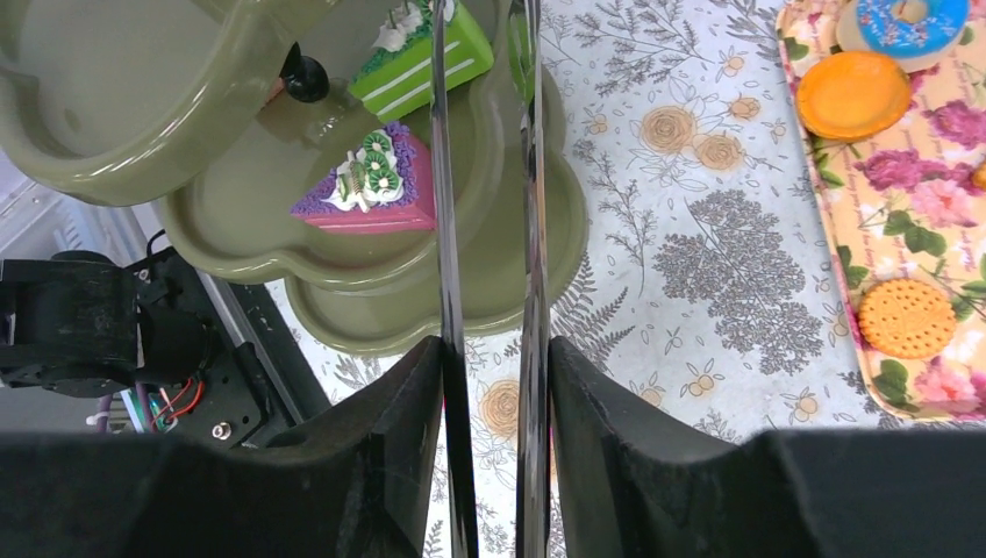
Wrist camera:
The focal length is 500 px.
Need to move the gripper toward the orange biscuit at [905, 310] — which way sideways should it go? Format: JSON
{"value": "right"}
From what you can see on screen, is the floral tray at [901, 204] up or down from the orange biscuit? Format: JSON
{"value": "up"}
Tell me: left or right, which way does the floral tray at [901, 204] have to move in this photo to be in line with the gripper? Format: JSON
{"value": "left"}
